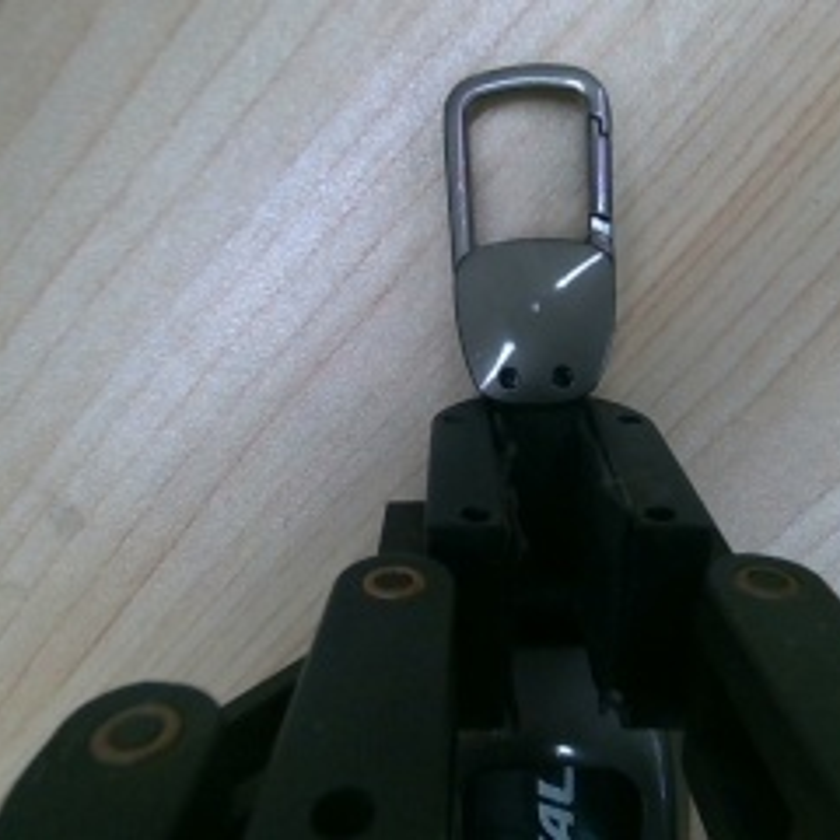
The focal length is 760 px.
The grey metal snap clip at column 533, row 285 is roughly 20 mm across.
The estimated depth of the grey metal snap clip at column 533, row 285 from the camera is 85 mm.
